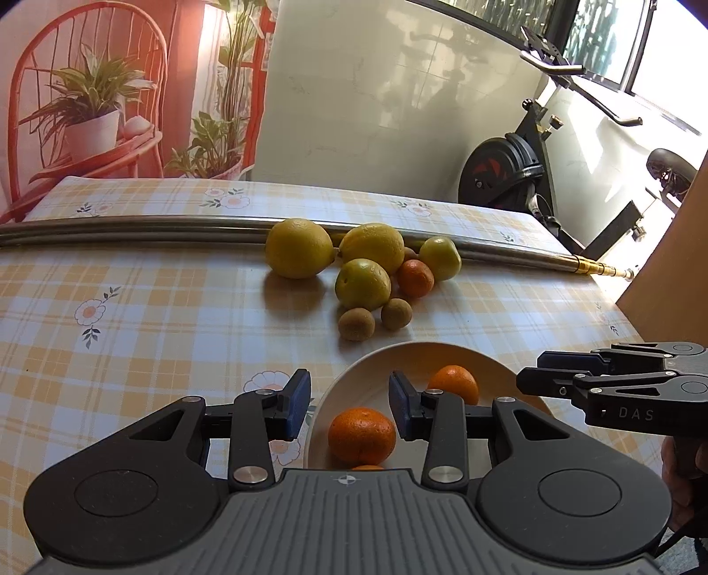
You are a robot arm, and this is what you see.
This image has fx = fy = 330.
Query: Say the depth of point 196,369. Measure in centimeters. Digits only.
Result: 21.4
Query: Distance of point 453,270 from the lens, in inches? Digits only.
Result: 13.2
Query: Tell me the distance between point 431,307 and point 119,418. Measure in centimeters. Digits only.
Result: 28.8
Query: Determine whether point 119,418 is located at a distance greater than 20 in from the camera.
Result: No
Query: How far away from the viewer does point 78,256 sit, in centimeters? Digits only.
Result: 25.7
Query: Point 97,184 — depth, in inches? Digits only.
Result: 14.5
